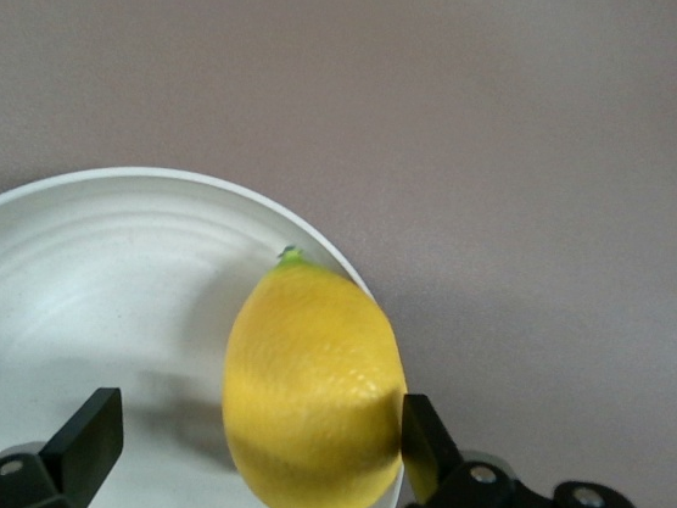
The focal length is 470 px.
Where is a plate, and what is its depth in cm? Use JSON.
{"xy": [43, 303], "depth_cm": 16.1}
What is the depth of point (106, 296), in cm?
16.7
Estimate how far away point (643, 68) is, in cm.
25.5
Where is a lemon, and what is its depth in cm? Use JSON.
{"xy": [312, 391], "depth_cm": 13.3}
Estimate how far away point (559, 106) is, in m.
0.238
